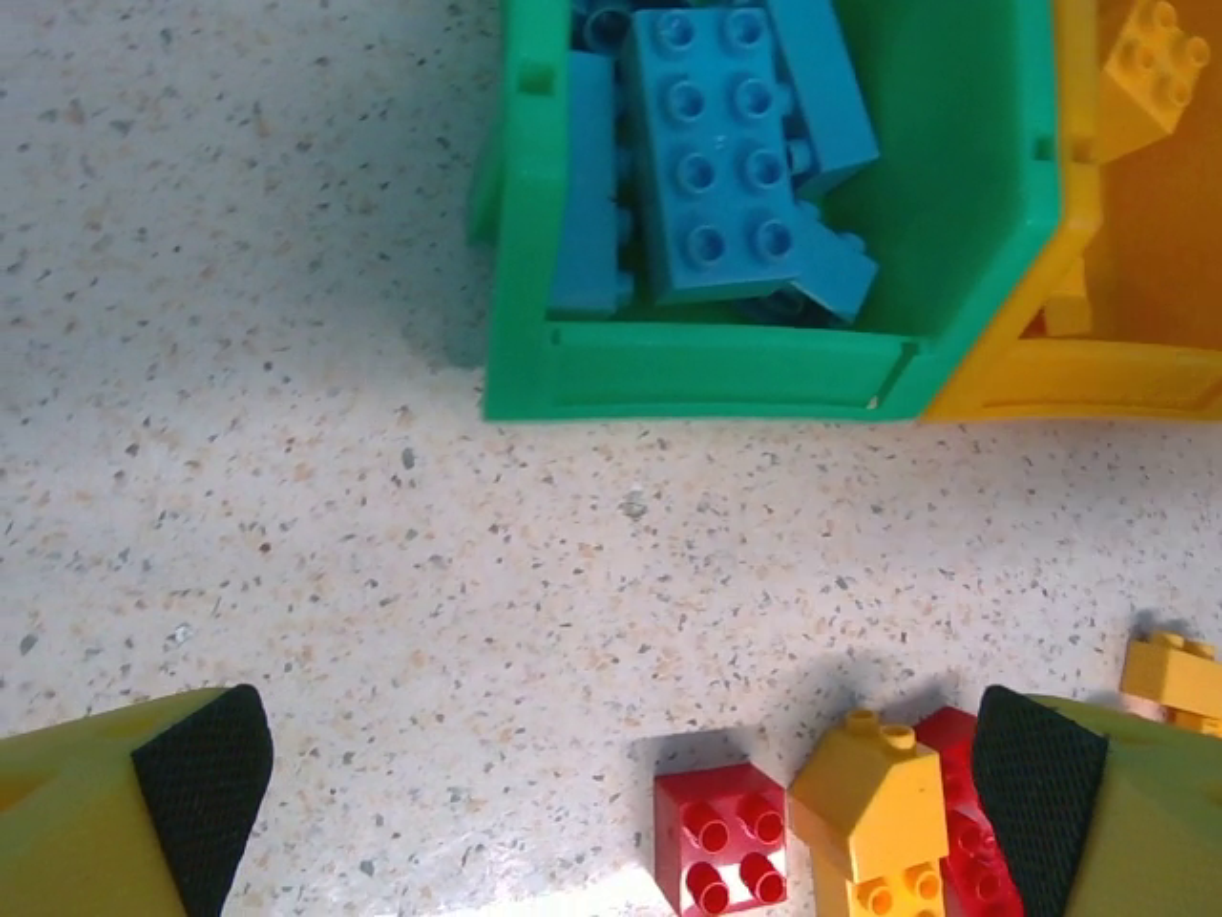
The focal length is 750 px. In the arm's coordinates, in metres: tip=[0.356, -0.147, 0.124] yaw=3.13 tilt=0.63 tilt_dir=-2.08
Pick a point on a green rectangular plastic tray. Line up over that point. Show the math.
Green rectangular plastic tray: at (707, 367)
Spot straight below the gripper: (486, 612)
Gap right in the picture ≈ 0.046 m
Gap up in the picture ≈ 0.062 m
Picture right, in the arm's axes = (cos(yaw), sin(yaw)) = (cos(3.13), sin(3.13)) = (-1.000, 0.012)
Picture up, in the arm's axes = (-sin(yaw), cos(yaw)) = (-0.012, -1.000)
Move = gap right × picture right + gap up × picture up = 0.046 × (-1.000, 0.012) + 0.062 × (-0.012, -1.000) = (-0.047, -0.061) m
Target = tip + move = (0.356, -0.147) + (-0.047, -0.061) = (0.309, -0.208) m
Distance to move = √((-0.047)² + (-0.061)²) = 0.077 m
Lined up to begin with (within 0.02 m)? 0.077 ≥ 0.02, so no
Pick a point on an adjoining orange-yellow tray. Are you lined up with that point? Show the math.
Adjoining orange-yellow tray: at (1089, 383)
Spot straight below the gripper: (486, 612)
Gap right in the picture ≈ 0.167 m
Gap up in the picture ≈ 0.064 m
Picture right, in the arm's axes = (cos(yaw), sin(yaw)) = (cos(3.13), sin(3.13)) = (-1.000, 0.012)
Picture up, in the arm's axes = (-sin(yaw), cos(yaw)) = (-0.012, -1.000)
Move = gap right × picture right + gap up × picture up = 0.167 × (-1.000, 0.012) + 0.064 × (-0.012, -1.000) = (-0.168, -0.062) m
Target = tip + move = (0.356, -0.147) + (-0.168, -0.062) = (0.188, -0.209) m
Distance to move = √((-0.168)² + (-0.062)²) = 0.179 m
Lined up (within 0.02 m)? 0.179 ≥ 0.02, so no
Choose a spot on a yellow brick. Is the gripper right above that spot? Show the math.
Yellow brick: at (1161, 58)
Spot straight below the gripper: (486, 612)
Gap right in the picture ≈ 0.196 m
Gap up in the picture ≈ 0.164 m
Picture right, in the arm's axes = (cos(yaw), sin(yaw)) = (cos(3.13), sin(3.13)) = (-1.000, 0.012)
Picture up, in the arm's axes = (-sin(yaw), cos(yaw)) = (-0.012, -1.000)
Move = gap right × picture right + gap up × picture up = 0.196 × (-1.000, 0.012) + 0.164 × (-0.012, -1.000) = (-0.198, -0.162) m
Target = tip + move = (0.356, -0.147) + (-0.198, -0.162) = (0.158, -0.309) m
Distance to move = √((-0.198)² + (-0.162)²) = 0.256 m
Lined up (within 0.02 m)? 0.256 ≥ 0.02, so no
